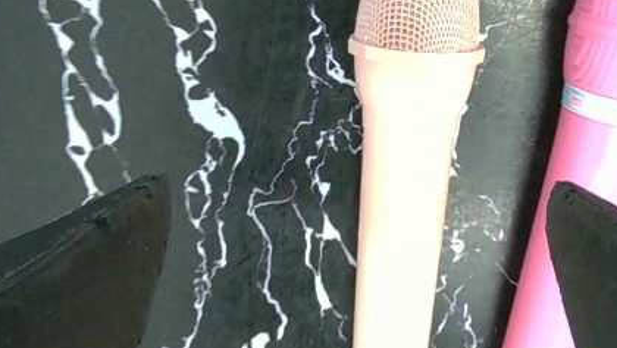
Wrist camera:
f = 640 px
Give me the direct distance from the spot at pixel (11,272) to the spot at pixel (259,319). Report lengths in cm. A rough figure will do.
22 cm
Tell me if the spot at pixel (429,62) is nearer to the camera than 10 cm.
no
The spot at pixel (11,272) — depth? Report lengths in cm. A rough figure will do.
9 cm
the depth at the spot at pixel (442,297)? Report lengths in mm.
288 mm
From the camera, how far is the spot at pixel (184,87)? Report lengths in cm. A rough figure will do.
27 cm
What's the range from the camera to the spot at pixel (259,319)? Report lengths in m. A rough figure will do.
0.30 m
